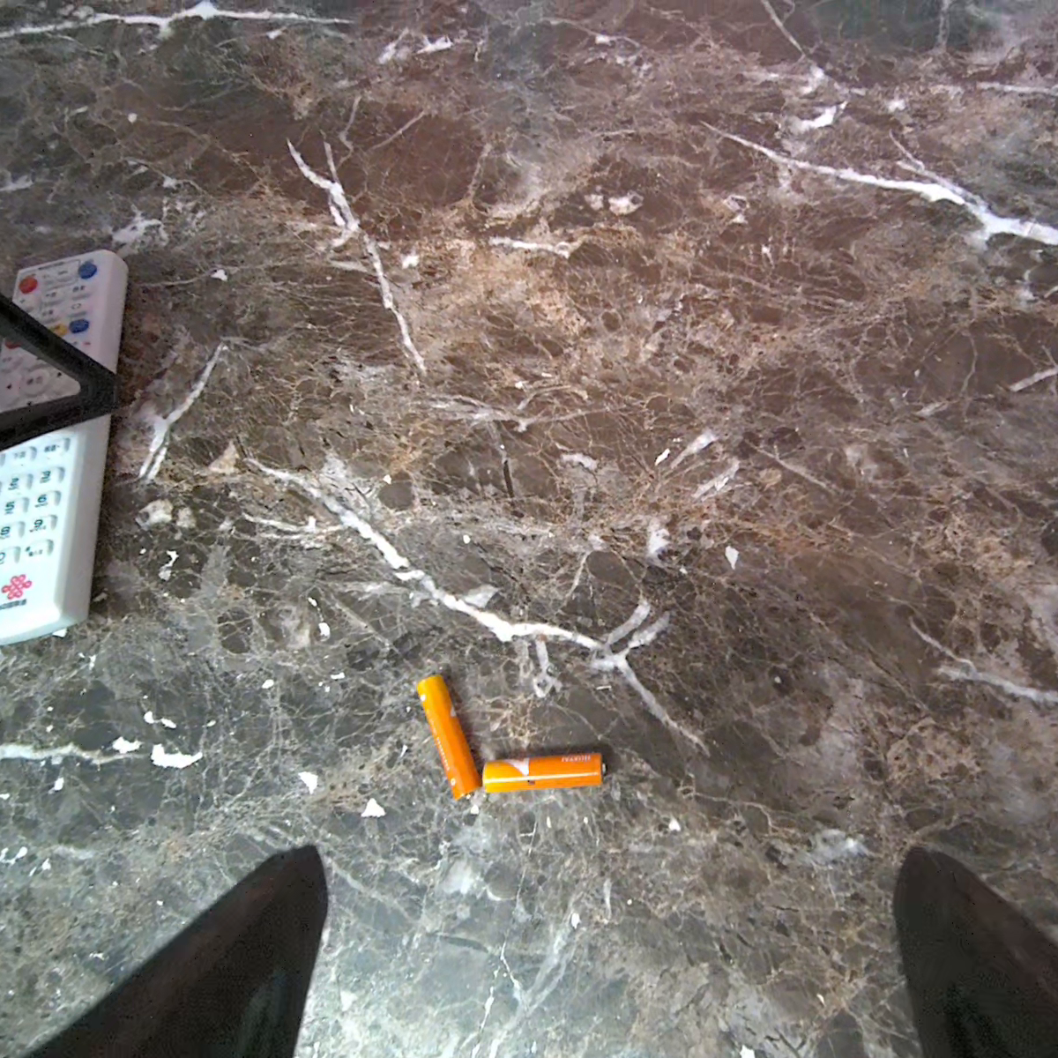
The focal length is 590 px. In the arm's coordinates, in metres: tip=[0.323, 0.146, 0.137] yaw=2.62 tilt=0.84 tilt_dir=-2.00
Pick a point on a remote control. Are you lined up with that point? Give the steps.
Remote control: at (26, 532)
Where the gripper would land, going straight down: (636, 833)
Gap right in the picture ≈ -0.249 m
Gap up in the picture ≈ 0.108 m
Picture right, in the arm's axes = (cos(yaw), sin(yaw)) = (cos(2.62), sin(2.62)) = (-0.867, 0.498)
Picture up, in the arm's axes = (-sin(yaw), cos(yaw)) = (-0.498, -0.867)
Move = gap right × picture right + gap up × picture up = -0.249 × (-0.867, 0.498) + 0.108 × (-0.498, -0.867) = (0.162, -0.218) m
Target = tip + move = (0.323, 0.146) + (0.162, -0.218) = (0.485, -0.072) m
Length of the move = √(0.162² + (-0.218)²) = 0.272 m
Lined up (within 0.02 m)? 0.272 ≥ 0.02, so no
